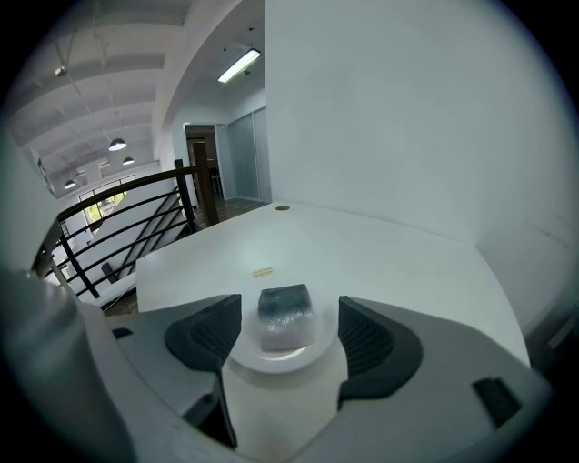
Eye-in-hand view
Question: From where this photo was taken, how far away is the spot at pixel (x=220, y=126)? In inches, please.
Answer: 141.9 inches.

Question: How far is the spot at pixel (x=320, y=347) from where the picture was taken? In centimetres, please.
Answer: 12.6 centimetres.

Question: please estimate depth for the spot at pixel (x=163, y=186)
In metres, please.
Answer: 1.820 metres.

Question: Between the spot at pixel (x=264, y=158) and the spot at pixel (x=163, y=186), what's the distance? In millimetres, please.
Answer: 2535 millimetres.

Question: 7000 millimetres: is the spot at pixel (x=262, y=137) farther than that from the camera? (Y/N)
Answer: N.

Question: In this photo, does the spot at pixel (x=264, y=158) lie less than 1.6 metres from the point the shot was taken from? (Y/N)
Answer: N.

